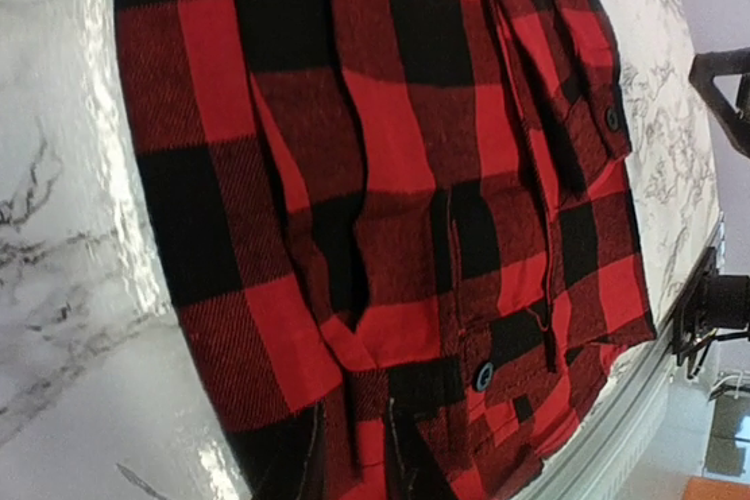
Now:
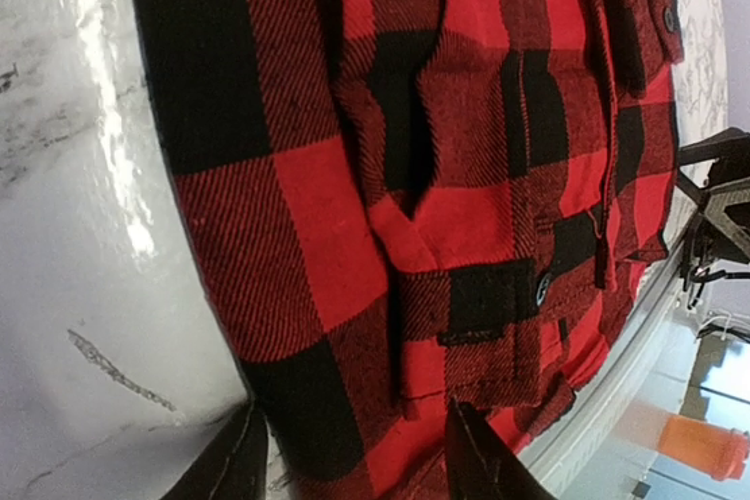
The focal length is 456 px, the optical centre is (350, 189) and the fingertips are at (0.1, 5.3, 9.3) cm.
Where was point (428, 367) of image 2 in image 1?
[376, 441]
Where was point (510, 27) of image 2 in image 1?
[436, 170]
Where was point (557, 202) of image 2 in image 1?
[494, 305]
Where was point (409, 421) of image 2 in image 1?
[366, 482]
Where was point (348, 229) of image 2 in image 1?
[303, 338]
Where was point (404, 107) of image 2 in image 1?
[345, 248]
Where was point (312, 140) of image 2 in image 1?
[272, 278]
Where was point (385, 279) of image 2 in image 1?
[339, 375]
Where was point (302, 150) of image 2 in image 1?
[265, 285]
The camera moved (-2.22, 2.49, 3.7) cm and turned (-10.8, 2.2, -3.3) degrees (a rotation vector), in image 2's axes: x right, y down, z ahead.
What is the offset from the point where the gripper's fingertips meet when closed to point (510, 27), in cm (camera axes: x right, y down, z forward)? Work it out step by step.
Same point in image 1: (436, 170)
Lens distortion: too large to triangulate
Depth by eye: about 11.4 cm
Right of the camera: about 4.4 cm
Down from the camera: about -4.4 cm
Offset = (right, down, depth) - fingertips = (4.4, -4.4, 11.4) - (0.1, 5.3, 9.3) = (4.3, -9.7, 2.1) cm
Is that point where the fingertips would close? no
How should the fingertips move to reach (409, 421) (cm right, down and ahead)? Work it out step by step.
Same point in image 1: (366, 482)
Lens distortion: too large to triangulate
Depth by eye: about 10.7 cm
Right of the camera: about 1.5 cm
Down from the camera: about 6.0 cm
Offset = (right, down, depth) - fingertips = (1.5, 6.0, 10.7) - (0.1, 5.3, 9.3) = (1.4, 0.7, 1.4) cm
Is that point where the fingertips would close? maybe
